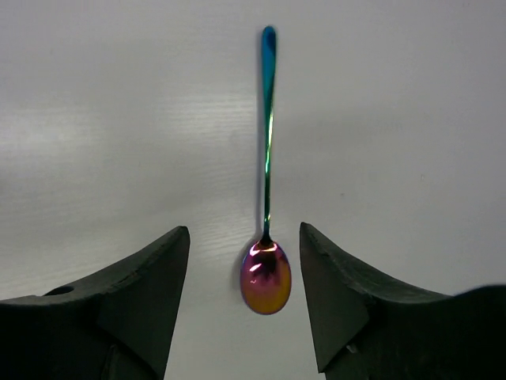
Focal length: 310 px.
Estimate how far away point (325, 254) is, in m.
0.105
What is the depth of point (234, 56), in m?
0.225
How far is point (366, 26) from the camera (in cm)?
25.8
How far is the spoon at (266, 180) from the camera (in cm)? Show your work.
Actual span ≈ 21.7 cm
Edge pixels: (266, 28), (266, 313)
Apparent span = 313 − 28 = 285 px
Depth = focal length × actual span ÷ apparent span = 310 × 21.7 ÷ 285 = 23.6 cm
